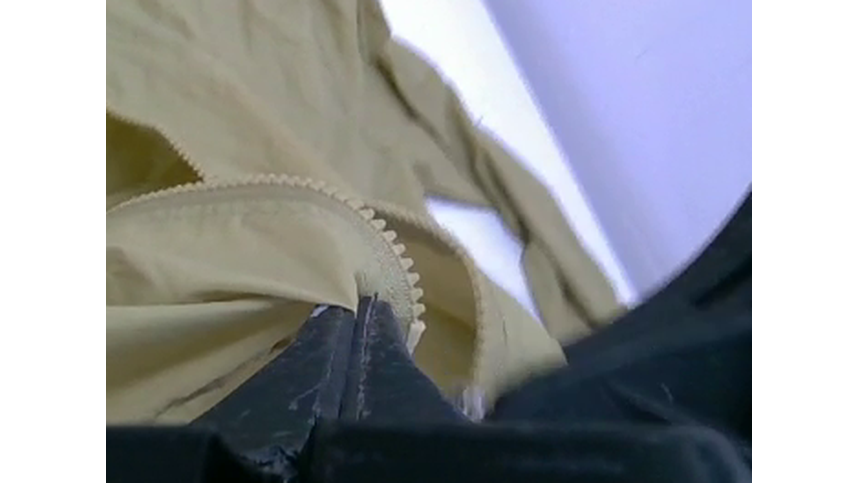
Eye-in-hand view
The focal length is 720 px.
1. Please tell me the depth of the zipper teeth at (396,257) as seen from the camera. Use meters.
The distance between the lens and the zipper teeth at (396,257) is 0.151 m.
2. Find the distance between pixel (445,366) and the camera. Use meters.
Pixel (445,366) has a depth from the camera of 0.180 m.
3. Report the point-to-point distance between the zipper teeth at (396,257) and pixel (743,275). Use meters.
The distance from the zipper teeth at (396,257) to pixel (743,275) is 0.113 m.
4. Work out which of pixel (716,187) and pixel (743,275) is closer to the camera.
For pixel (716,187) versus pixel (743,275), closer to the camera is pixel (743,275).
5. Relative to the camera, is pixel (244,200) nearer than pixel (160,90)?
yep
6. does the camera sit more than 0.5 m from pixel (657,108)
yep
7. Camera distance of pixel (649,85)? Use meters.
Pixel (649,85) sits 0.727 m from the camera.
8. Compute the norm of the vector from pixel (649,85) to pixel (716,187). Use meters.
The distance from pixel (649,85) to pixel (716,187) is 0.122 m.
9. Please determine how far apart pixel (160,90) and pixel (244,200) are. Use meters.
Measured point to point, pixel (160,90) and pixel (244,200) are 0.256 m apart.
